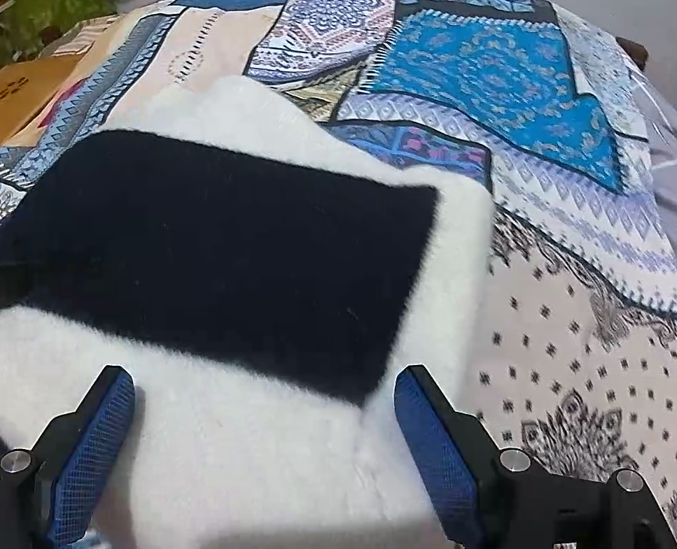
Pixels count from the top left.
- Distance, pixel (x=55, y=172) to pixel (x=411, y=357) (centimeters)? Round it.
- I'd say 19 cm.
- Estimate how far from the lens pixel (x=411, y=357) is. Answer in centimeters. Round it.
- The depth is 13 cm.
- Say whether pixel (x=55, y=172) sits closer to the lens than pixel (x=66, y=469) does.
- no
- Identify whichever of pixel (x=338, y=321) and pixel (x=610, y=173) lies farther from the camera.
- That's pixel (x=610, y=173).
